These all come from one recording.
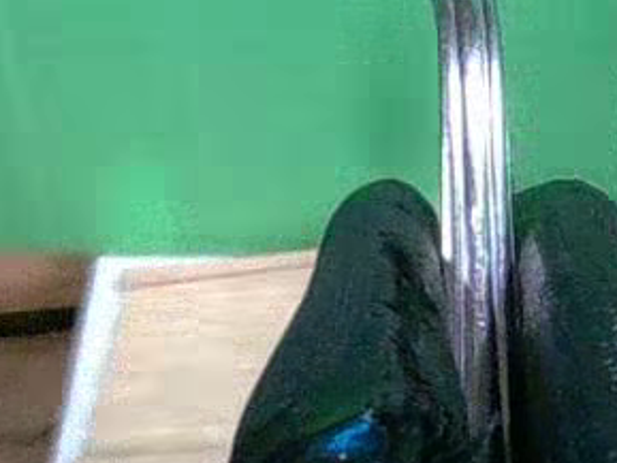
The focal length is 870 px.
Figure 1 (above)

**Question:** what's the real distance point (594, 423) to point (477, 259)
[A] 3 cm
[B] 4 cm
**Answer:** [A] 3 cm

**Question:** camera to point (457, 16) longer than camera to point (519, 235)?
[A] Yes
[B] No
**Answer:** [A] Yes

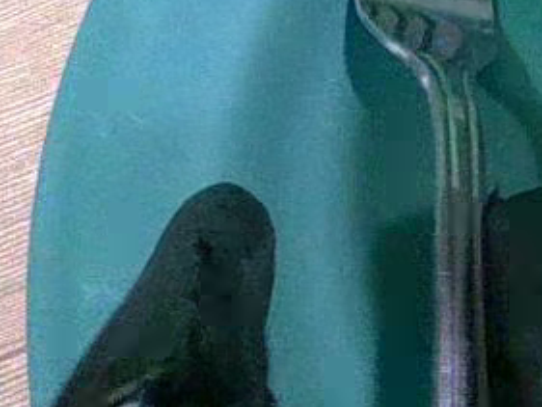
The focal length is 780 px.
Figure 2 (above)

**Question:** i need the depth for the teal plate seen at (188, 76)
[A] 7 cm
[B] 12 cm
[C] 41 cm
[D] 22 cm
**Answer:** [B] 12 cm

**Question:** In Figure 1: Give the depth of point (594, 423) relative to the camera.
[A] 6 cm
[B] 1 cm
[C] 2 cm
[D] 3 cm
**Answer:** [A] 6 cm

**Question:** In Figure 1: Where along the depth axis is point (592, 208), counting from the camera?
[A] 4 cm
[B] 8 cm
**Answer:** [B] 8 cm

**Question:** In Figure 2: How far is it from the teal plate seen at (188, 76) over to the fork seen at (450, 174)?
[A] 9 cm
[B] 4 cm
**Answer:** [B] 4 cm

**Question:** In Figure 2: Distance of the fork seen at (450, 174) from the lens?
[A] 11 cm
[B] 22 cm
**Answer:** [A] 11 cm

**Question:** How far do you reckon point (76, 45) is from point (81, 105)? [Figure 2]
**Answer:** 1 cm.

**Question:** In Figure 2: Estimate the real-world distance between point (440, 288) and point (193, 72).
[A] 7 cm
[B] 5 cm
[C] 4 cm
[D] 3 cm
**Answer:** [B] 5 cm

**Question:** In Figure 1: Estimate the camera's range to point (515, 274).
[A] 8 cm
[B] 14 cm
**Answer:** [A] 8 cm

